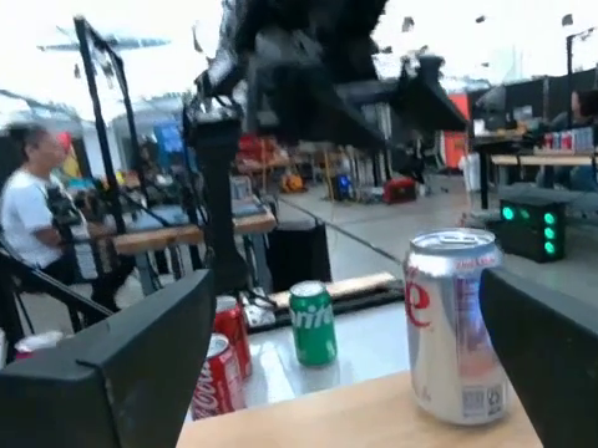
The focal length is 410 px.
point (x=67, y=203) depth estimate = 2.30 meters
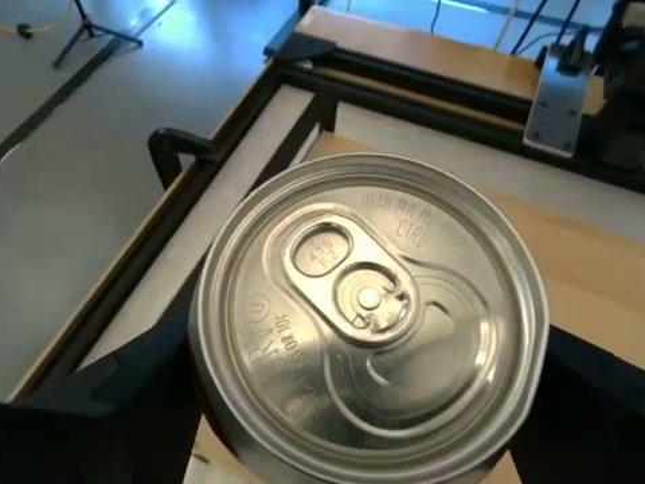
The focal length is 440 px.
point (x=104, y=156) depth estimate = 1.57 meters
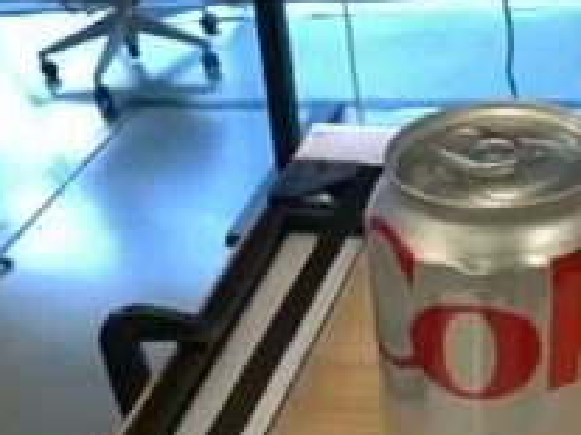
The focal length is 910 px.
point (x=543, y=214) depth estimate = 0.22 meters
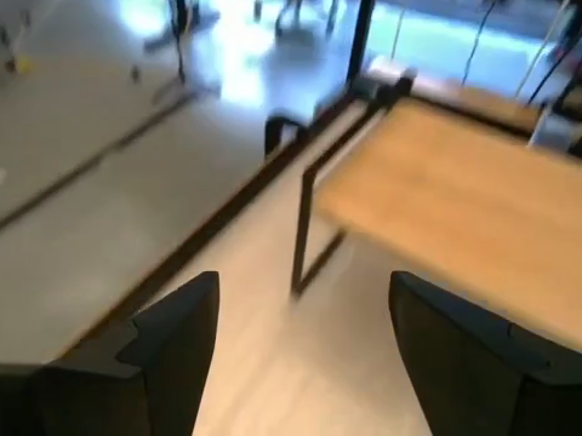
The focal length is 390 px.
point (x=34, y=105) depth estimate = 2.14 meters
